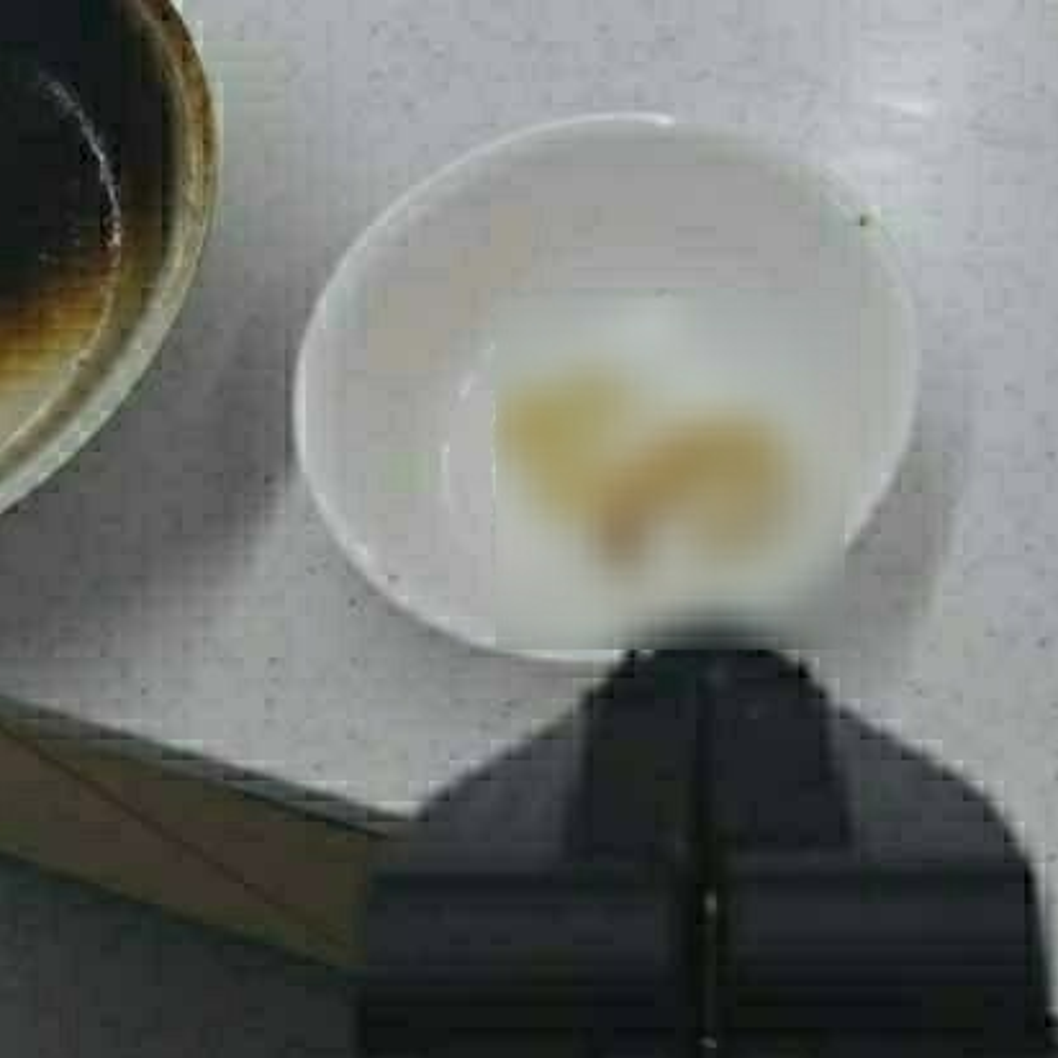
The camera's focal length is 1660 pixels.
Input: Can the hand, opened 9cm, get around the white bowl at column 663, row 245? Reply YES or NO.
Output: NO
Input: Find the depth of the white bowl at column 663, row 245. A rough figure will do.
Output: 0.41m
